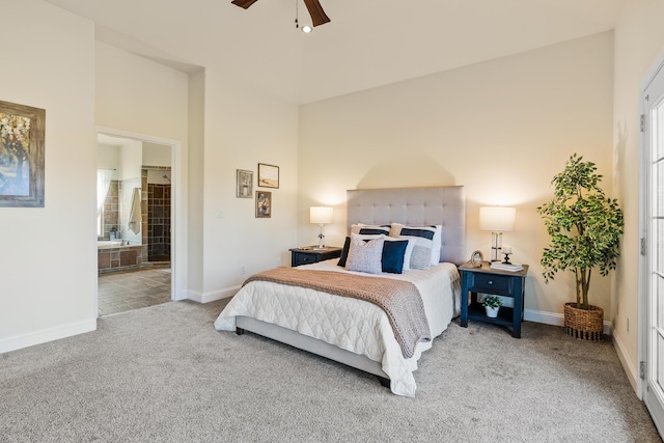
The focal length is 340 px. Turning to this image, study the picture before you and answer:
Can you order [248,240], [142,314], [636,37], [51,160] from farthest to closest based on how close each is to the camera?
[248,240]
[142,314]
[51,160]
[636,37]

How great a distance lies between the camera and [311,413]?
6.67ft

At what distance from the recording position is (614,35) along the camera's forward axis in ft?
10.8

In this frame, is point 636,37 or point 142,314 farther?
point 142,314

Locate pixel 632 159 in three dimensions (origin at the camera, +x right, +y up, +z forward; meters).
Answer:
(2.28, 0.47, 2.54)

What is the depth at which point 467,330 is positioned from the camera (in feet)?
11.4

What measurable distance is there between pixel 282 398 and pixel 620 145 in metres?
3.49

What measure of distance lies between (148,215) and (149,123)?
13.6ft

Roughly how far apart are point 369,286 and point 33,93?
3.41 metres

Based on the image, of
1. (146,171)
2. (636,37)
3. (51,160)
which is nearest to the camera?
(636,37)

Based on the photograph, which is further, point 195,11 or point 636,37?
point 195,11

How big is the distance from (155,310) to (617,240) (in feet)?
16.1

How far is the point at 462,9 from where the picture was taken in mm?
3572

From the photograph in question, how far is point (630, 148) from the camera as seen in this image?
2.62m

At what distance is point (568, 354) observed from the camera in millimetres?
2871

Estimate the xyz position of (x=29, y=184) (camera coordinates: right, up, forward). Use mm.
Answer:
(-2678, 331, 2967)

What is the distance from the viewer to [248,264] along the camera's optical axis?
5.02m

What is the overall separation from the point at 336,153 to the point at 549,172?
9.50 ft

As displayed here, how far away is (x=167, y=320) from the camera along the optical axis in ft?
12.3

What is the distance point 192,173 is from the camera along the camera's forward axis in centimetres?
455

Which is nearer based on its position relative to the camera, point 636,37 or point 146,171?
point 636,37

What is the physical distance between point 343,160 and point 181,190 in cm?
240

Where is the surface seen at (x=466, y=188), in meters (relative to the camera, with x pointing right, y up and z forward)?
(1.67, 0.41, 4.16)
